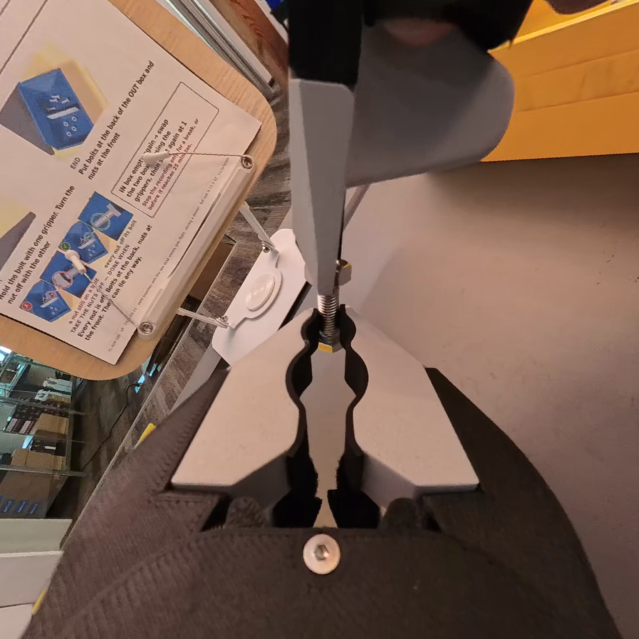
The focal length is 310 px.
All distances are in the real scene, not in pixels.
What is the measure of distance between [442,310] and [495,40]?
0.201 m

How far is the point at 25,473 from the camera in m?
2.665

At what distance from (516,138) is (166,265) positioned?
327mm

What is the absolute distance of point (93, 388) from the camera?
4167 millimetres

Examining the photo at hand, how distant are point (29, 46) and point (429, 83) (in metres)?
0.369

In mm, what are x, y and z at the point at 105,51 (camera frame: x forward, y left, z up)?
(296, 186, 233)

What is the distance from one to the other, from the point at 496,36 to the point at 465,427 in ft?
0.299

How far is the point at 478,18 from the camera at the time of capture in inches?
2.74

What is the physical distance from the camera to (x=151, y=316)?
0.306 metres

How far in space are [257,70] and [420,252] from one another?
16.241ft

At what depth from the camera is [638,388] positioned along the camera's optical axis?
6.07 inches

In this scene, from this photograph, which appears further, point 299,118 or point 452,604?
point 299,118

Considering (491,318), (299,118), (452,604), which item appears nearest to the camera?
(452,604)

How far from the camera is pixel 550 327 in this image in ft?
0.641

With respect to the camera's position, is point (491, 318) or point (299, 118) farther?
point (491, 318)

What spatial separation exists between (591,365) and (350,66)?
0.200 m

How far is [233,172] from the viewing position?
0.317 m

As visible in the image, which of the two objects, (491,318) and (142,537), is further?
(491,318)

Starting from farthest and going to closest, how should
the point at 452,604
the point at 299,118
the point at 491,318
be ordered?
the point at 491,318, the point at 299,118, the point at 452,604

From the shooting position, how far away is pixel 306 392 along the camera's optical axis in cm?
32.2

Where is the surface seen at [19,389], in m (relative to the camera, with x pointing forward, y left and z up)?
(4.404, 4.123, -0.988)

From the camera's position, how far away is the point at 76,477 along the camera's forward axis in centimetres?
301.8

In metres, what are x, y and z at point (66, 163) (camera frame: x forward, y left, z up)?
(0.294, 0.223, 0.136)
